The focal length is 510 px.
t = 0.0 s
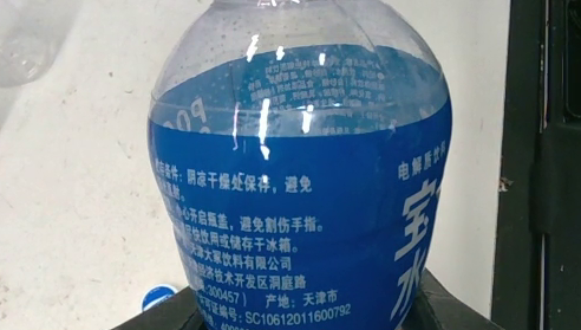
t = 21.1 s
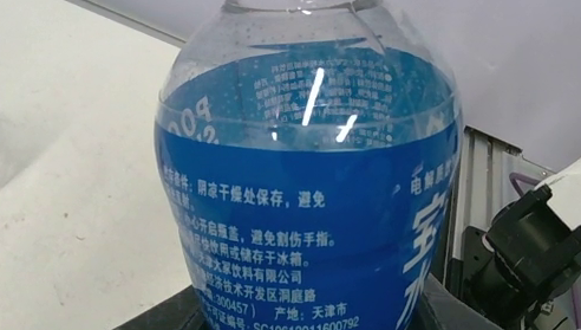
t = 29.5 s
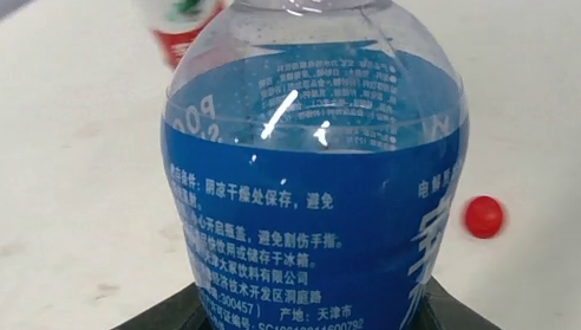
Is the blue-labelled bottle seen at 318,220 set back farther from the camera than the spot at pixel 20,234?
Nope

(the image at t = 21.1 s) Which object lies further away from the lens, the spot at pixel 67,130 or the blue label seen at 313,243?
The spot at pixel 67,130

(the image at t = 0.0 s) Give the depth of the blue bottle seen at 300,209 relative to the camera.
7.4 centimetres

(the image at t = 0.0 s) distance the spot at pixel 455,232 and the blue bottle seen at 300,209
29.8 centimetres

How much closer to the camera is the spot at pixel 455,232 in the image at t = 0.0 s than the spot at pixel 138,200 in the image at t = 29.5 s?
9.1 centimetres

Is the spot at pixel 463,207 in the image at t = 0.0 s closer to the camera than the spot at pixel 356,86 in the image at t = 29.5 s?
Nope

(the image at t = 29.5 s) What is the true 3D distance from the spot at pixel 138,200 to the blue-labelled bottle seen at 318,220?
38.6 centimetres

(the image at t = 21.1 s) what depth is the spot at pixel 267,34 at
8.0 centimetres

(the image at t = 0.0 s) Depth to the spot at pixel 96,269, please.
38.6 centimetres

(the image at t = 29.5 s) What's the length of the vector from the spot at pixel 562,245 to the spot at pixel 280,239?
35.1 centimetres

